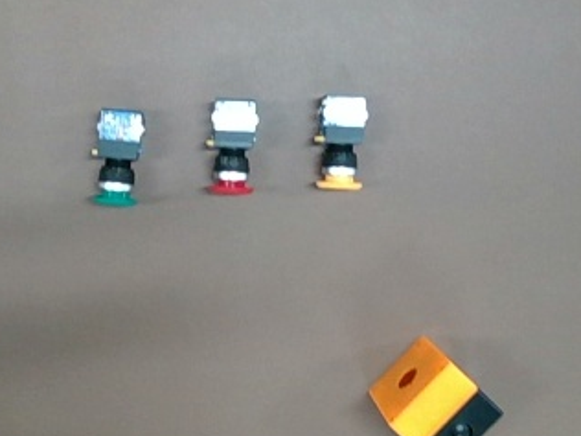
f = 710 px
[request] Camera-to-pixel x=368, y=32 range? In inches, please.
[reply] about 23.8 inches
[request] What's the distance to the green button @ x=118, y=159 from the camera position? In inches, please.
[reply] about 22.5 inches
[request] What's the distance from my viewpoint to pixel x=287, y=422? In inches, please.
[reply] about 25.5 inches
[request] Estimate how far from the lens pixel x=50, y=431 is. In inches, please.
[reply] about 24.4 inches
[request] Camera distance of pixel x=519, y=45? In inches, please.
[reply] about 24.5 inches
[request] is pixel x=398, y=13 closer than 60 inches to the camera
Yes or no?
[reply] yes
